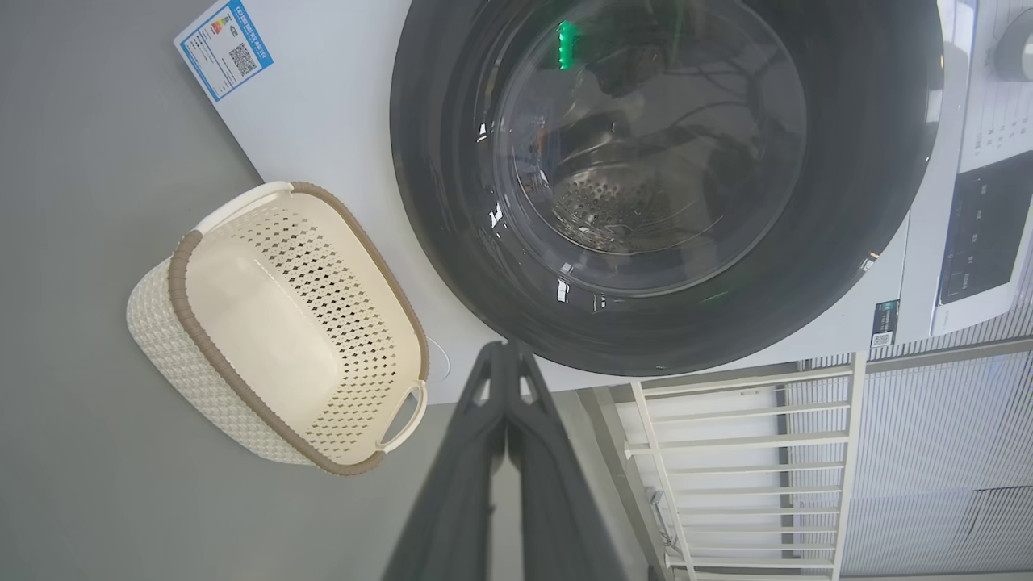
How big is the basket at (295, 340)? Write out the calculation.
Real size ~ 27.7 cm
Edges: (198, 225), (388, 451)
Apparent size = sqrt((388 - 198)**2 + (451 - 225)**2) = 295 px
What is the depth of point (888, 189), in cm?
31.1
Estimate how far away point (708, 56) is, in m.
0.329
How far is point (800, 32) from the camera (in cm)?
28.6
